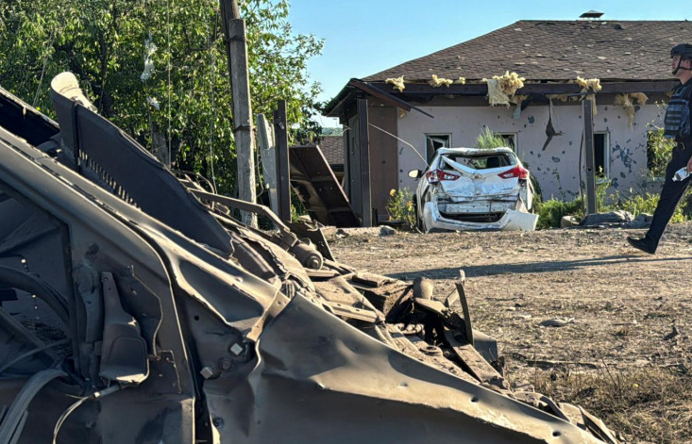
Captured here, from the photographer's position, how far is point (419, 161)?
1871cm

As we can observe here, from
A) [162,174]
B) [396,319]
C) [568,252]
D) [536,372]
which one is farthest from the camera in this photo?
[568,252]

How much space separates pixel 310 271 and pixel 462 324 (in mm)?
802

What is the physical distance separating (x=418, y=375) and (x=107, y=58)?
1703 cm

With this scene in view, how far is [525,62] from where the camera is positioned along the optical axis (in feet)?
63.2

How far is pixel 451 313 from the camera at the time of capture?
3475 mm

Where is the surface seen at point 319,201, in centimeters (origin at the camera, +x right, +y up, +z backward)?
(-51, 40, -1538)

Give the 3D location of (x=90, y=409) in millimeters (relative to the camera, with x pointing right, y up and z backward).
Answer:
(-633, -467, -1974)

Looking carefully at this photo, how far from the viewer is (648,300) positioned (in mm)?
6213

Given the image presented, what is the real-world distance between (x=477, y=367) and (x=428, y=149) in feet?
53.1

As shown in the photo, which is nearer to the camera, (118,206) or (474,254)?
(118,206)

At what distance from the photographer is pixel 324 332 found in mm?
2118

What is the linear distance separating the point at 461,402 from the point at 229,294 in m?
0.69

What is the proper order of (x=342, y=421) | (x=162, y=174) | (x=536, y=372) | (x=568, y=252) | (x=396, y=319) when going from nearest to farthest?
(x=342, y=421)
(x=162, y=174)
(x=396, y=319)
(x=536, y=372)
(x=568, y=252)

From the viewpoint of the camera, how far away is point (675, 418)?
3.87 meters

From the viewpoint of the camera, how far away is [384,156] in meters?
18.5

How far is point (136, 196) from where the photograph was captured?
8.61 feet

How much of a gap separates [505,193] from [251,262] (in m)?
10.3

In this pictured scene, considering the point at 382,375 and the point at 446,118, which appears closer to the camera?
the point at 382,375

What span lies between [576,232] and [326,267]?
790 centimetres

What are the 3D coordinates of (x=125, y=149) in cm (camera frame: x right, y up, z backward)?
(-74, 24, -271)

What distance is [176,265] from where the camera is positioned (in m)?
2.05

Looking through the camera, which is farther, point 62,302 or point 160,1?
point 160,1
